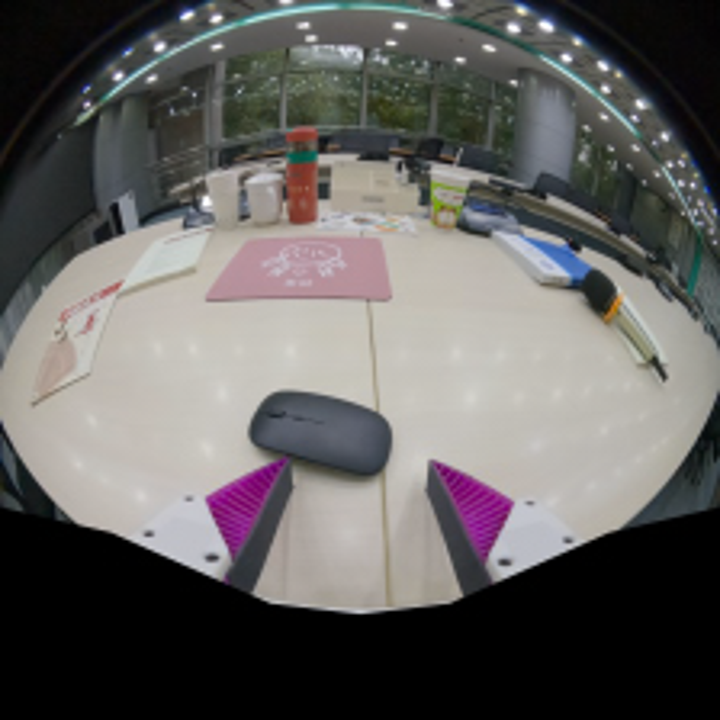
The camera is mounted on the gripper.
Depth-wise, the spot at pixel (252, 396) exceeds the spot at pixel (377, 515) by 6.5 cm.
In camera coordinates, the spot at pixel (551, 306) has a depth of 38.5 cm.
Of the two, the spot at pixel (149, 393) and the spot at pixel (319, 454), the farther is the spot at pixel (149, 393).
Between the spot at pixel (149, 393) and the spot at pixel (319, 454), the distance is 19.9 cm.
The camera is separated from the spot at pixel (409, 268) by 42.2 cm.
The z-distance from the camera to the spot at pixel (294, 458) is 20.3 cm.
